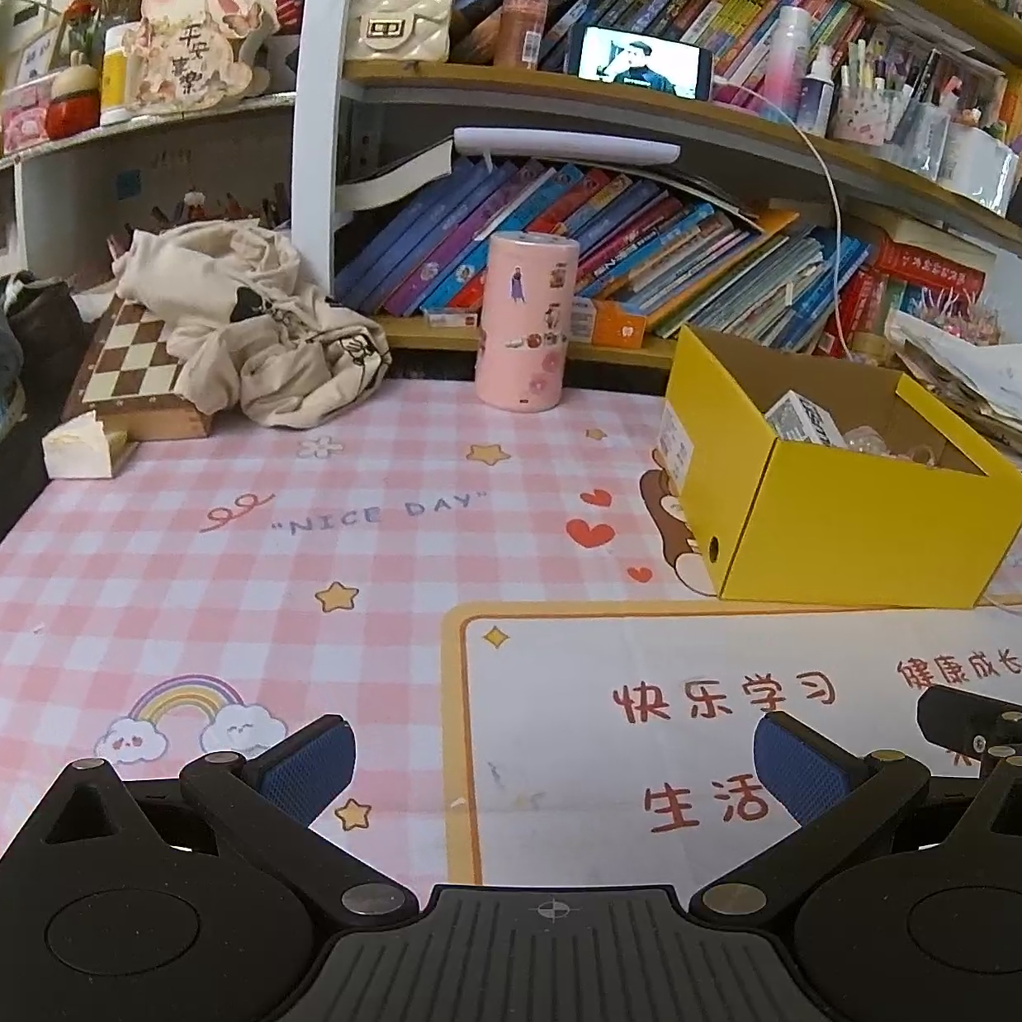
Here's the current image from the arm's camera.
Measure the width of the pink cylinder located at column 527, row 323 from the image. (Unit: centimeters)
8.3 cm

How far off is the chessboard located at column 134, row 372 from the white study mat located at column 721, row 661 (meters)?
0.529 m

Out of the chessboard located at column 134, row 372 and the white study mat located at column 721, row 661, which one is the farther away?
the chessboard

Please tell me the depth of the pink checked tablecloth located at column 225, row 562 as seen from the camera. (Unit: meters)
0.354 m

